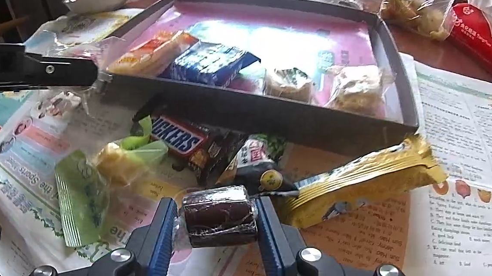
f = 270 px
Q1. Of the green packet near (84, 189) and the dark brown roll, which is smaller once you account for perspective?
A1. the dark brown roll

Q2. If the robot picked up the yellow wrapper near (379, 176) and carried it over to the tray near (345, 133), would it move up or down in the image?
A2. up

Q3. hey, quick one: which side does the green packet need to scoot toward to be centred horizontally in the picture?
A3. right

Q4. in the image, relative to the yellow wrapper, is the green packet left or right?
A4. left

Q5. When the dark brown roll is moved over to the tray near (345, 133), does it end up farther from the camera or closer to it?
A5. farther

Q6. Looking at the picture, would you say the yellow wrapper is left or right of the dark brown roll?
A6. right

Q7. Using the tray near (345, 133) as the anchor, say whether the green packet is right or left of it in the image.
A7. left

